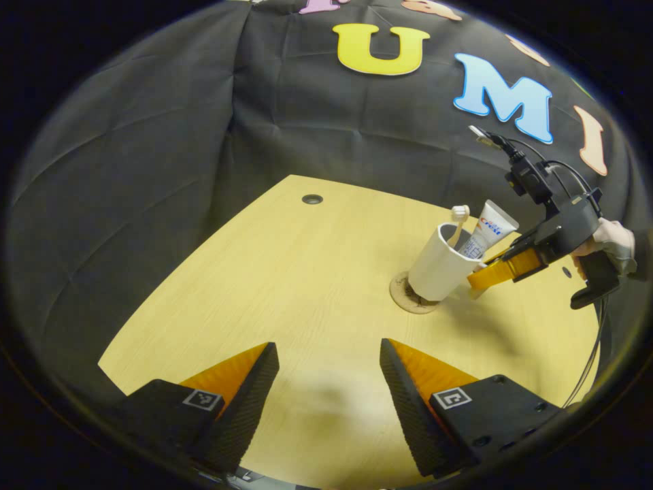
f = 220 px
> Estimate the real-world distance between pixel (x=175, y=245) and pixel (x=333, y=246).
Measured in 3D, the distance from pixel (x=175, y=245) to pixel (x=333, y=246) is 73.0 cm.
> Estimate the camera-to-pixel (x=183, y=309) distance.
The estimated depth of pixel (x=183, y=309) from the camera is 31.0 cm.
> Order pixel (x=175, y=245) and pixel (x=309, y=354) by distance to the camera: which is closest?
For pixel (x=175, y=245) versus pixel (x=309, y=354), closer to the camera is pixel (x=309, y=354).
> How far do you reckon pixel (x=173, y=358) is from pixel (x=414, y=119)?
Pixel (x=173, y=358) and pixel (x=414, y=119) are 91.8 cm apart.
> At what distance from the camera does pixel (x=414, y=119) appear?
The range from the camera to pixel (x=414, y=119) is 56.4 cm.
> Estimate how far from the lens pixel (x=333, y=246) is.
The camera sees pixel (x=333, y=246) at a depth of 46.7 cm.
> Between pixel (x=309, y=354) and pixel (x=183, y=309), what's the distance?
The segment joining pixel (x=309, y=354) and pixel (x=183, y=309) has a length of 23.8 cm.
